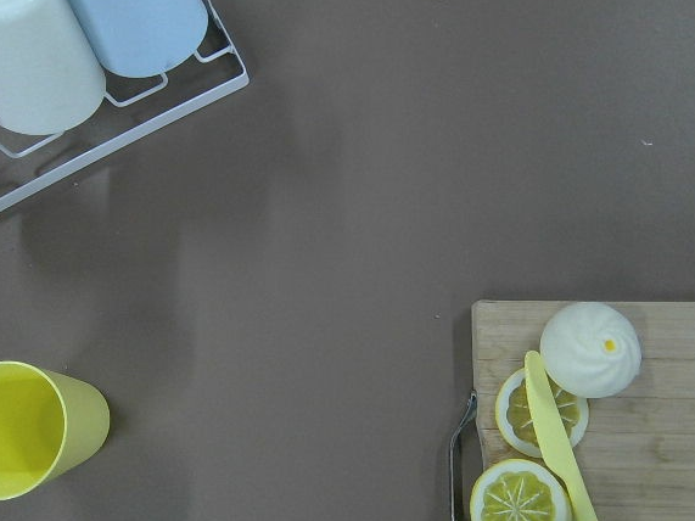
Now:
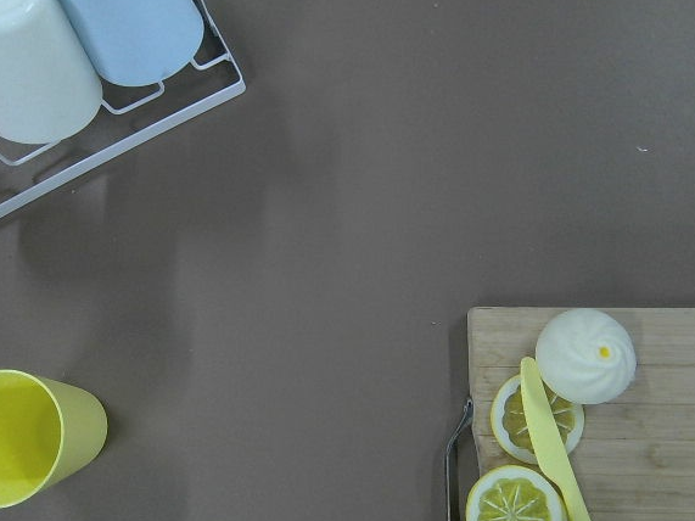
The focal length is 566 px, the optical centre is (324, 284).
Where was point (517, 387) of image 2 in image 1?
[522, 381]
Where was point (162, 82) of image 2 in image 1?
[165, 74]
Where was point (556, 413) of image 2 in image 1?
[561, 406]
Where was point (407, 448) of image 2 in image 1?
[410, 442]
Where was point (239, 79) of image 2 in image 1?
[242, 72]
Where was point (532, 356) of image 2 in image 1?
[536, 349]
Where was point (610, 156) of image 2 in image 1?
[615, 150]
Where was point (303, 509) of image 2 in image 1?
[306, 502]
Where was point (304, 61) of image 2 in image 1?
[308, 54]
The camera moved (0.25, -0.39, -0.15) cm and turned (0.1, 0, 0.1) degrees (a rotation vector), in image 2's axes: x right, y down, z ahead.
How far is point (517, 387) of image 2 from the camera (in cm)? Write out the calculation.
Same point in image 1: (522, 381)
Lens distortion: small
With the camera's turn undone = (522, 381) rotated by (-0.1, 0, -0.1) degrees = (522, 382)
Parallax in x = 522 - 517 = 5 px, too small to triangulate
Estimated depth ≈ 36.5 cm
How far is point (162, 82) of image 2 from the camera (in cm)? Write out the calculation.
Same point in image 1: (165, 74)
Lens distortion: small
With the camera's turn undone = (165, 74) rotated by (-0.1, 0, -0.1) degrees = (165, 75)
Parallax in y = 75 - 82 = -7 px, too small to triangulate
Estimated depth ≈ 44.3 cm
